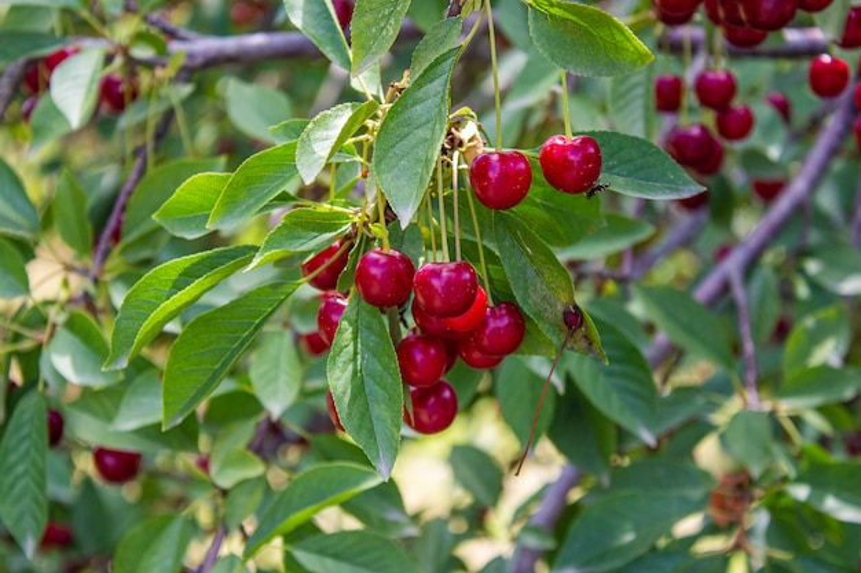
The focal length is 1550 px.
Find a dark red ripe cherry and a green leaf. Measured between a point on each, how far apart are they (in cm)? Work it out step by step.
Dark red ripe cherry: at (446, 287), depth ≈ 45.5 cm
Green leaf: at (367, 384), depth ≈ 47.4 cm
Gap across the image ≈ 3.8 cm
Depth gap = 47.4 - 45.5 = 1.9 cm
Straight-line distance = sqrt(gap across the image^2 + depth gap^2) = sqrt(3.8^2 + 1.9^2) = 4.2 cm
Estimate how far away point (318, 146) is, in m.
0.454
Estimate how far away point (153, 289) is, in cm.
49.9
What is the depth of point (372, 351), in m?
0.477
